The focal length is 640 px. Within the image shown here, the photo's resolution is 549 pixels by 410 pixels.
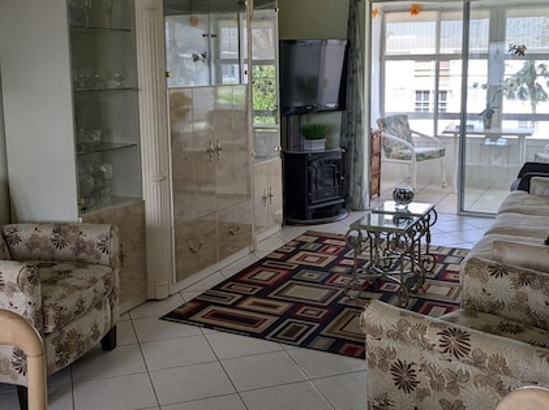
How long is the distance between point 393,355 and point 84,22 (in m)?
2.68

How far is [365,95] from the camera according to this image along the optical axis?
6.62 meters

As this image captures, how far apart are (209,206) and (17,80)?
165 cm

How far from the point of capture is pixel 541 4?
580cm

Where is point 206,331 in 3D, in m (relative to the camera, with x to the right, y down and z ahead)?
(-0.40, 0.74, 3.82)

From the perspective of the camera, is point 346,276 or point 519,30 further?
point 519,30

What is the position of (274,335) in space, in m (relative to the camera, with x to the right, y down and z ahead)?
(0.00, 0.75, 3.75)

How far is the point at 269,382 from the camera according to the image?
3.22 m

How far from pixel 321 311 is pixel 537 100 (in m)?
3.40

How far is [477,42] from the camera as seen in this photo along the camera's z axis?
617cm

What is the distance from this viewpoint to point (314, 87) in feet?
20.3

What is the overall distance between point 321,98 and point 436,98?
8.61ft

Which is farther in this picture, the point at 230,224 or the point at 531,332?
the point at 230,224

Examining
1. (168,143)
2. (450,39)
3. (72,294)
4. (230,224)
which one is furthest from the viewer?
(450,39)

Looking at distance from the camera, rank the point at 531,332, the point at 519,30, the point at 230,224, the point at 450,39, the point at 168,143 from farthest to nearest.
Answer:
the point at 450,39
the point at 519,30
the point at 230,224
the point at 168,143
the point at 531,332

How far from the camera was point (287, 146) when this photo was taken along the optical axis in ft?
20.8

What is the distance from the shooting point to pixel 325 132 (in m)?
6.32

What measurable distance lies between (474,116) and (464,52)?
2.12 feet

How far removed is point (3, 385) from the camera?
3229 millimetres

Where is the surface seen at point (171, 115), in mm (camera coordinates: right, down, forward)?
(-681, -597, 4221)

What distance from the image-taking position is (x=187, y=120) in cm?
439

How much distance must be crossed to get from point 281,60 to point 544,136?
2642 millimetres

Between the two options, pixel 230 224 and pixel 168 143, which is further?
pixel 230 224
